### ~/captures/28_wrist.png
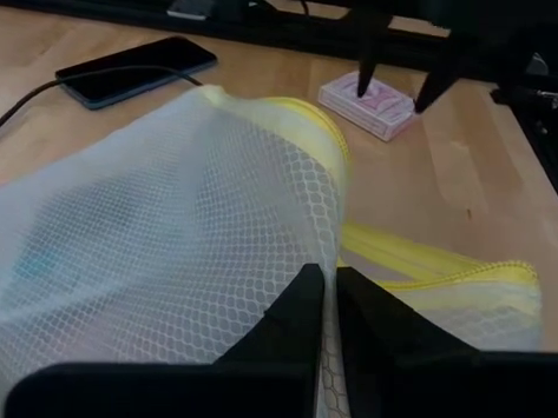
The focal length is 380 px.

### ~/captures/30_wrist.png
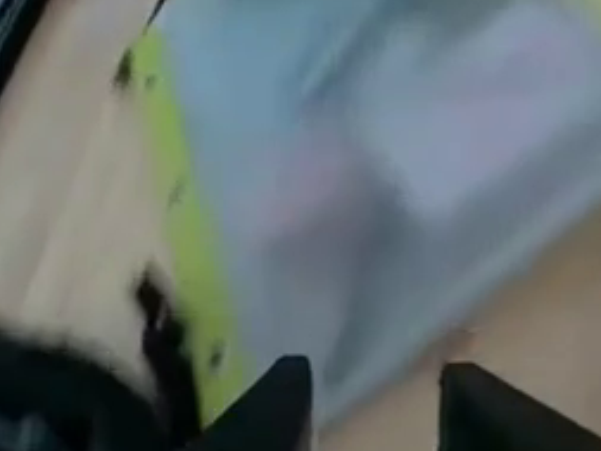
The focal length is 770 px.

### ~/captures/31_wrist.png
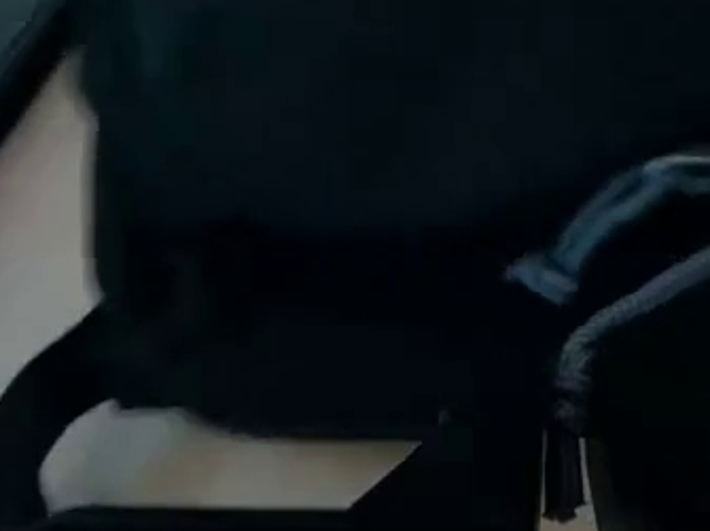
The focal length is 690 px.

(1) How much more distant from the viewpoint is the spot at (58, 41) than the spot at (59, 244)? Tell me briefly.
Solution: 0.061 m behind.
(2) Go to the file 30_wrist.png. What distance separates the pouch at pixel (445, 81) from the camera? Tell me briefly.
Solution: 0.356 m from the camera.
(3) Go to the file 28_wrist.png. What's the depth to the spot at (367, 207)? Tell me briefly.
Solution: Around 0.321 m.
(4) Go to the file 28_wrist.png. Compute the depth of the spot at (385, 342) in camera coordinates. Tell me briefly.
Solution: Around 0.060 m.
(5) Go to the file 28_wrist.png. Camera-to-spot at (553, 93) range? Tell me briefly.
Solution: Somewhere near 0.503 m.
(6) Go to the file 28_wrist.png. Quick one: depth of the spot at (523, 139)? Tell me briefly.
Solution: Depth: 0.419 m.
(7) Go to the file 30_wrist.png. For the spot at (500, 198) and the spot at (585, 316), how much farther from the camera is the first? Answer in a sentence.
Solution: The spot at (500, 198) is 0.045 m farther back.
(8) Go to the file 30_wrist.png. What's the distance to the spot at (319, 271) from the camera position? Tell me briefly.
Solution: 0.343 m, roughly.
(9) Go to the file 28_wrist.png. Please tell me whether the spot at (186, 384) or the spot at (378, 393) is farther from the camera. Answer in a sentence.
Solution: The farther one is the spot at (378, 393).
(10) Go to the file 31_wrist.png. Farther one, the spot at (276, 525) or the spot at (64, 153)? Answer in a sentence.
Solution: The spot at (64, 153) is deeper.
